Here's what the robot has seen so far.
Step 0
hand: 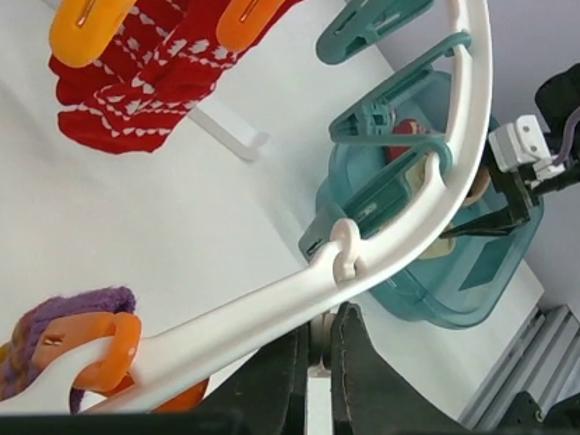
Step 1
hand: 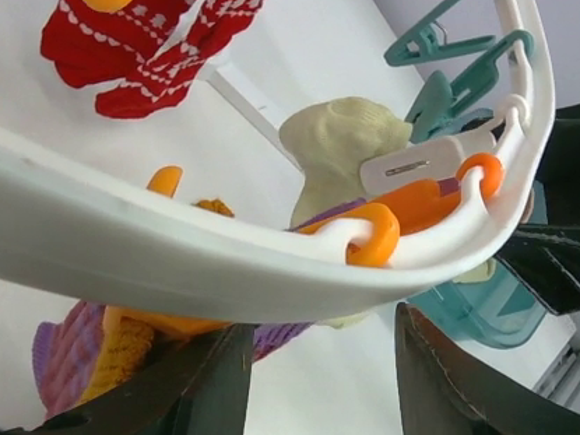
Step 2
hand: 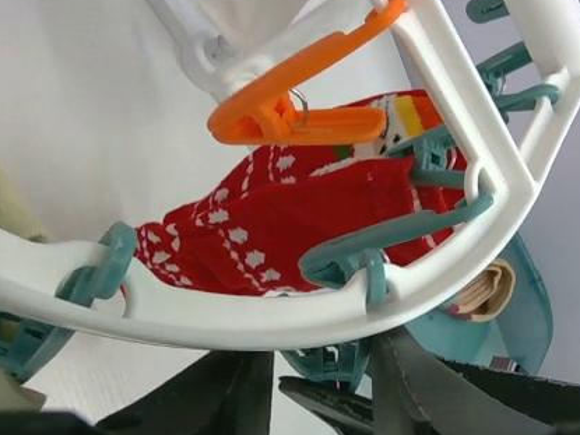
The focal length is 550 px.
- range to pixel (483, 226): 151 mm
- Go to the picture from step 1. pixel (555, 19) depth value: 766 mm
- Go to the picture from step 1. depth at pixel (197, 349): 108 mm
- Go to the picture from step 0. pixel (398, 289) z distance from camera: 549 mm
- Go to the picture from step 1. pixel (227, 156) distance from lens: 574 mm
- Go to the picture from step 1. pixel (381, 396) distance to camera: 540 mm
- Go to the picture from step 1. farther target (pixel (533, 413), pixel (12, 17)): pixel (12, 17)
